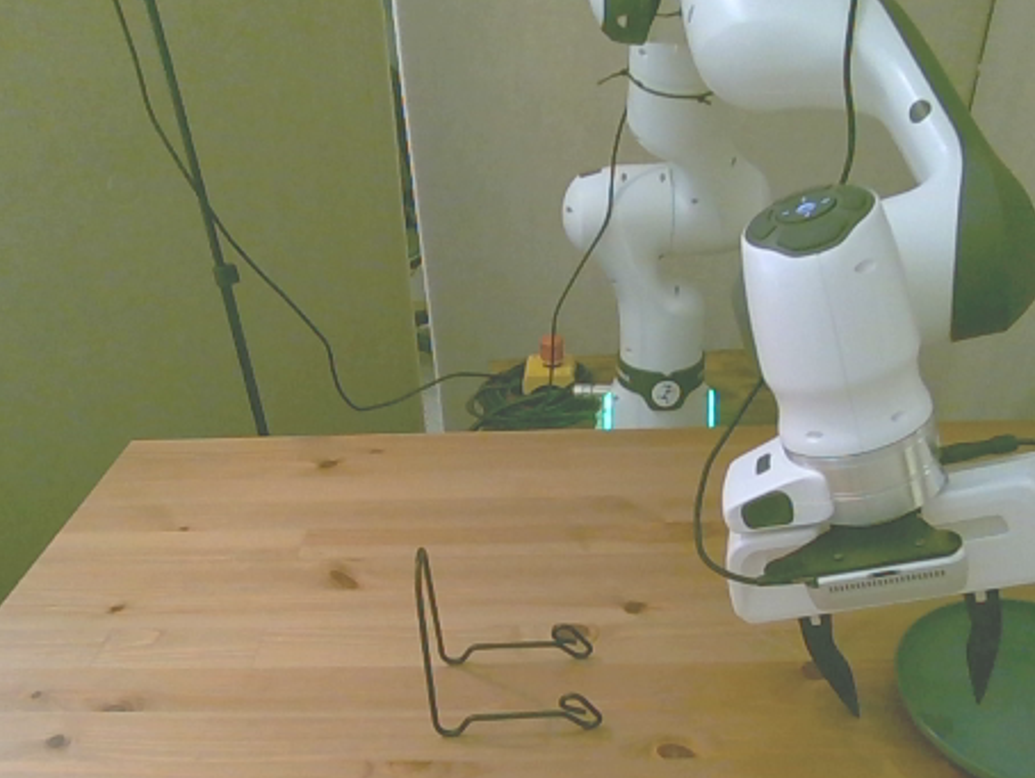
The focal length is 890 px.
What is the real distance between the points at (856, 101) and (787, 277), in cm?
24.7
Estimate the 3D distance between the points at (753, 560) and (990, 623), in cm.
15.1
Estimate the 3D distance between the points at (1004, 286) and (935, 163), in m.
0.097
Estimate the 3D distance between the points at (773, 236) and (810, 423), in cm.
10.4
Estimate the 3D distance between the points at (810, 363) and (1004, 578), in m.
0.189
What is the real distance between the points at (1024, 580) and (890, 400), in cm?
15.1
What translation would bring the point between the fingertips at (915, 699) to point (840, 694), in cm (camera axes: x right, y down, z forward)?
-5.1, -0.3, 0.1
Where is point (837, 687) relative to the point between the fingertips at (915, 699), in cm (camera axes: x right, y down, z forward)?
-5.4, -0.8, -0.2
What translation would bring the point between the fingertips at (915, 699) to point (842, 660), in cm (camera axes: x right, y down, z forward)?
-5.5, -2.9, -1.4
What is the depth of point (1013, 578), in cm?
53.1
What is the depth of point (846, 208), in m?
0.456
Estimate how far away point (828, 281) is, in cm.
45.1
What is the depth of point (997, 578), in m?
0.533
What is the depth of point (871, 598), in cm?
56.2
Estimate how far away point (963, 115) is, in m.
0.546
